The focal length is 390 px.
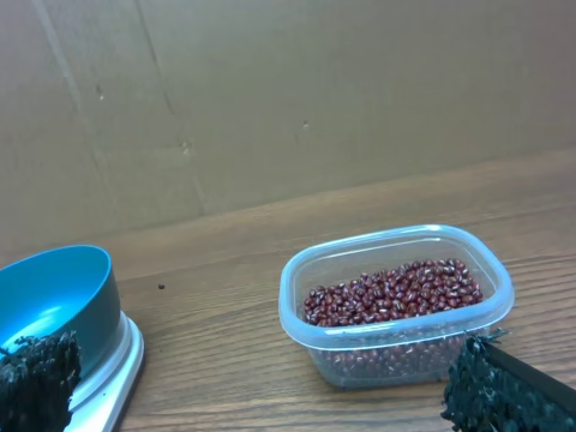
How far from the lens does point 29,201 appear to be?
2.077 feet

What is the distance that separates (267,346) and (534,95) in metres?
0.514

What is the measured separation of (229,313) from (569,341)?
288 mm

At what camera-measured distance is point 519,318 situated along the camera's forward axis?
322 mm

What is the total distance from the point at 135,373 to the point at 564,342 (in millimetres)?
343

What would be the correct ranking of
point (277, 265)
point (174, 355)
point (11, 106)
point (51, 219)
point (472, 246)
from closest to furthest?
point (472, 246) < point (174, 355) < point (277, 265) < point (11, 106) < point (51, 219)

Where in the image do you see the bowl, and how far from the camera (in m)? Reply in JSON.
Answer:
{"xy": [9, 318], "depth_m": 0.361}

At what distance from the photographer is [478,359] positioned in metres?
0.087

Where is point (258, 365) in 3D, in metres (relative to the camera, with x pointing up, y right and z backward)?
(-0.128, -0.026, -0.332)

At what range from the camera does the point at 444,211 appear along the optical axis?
495mm

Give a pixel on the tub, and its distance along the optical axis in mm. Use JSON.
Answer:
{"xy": [399, 348], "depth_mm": 255}

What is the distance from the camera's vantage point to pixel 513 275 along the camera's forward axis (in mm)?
368

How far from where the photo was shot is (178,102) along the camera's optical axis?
0.566 metres

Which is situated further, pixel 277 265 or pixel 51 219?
pixel 51 219

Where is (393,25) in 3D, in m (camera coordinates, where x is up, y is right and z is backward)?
(0.254, 0.139, -0.523)

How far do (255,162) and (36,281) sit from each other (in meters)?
0.339

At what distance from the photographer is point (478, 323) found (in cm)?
24.3

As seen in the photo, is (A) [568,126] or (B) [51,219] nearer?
(A) [568,126]

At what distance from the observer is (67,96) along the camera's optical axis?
1.843 feet
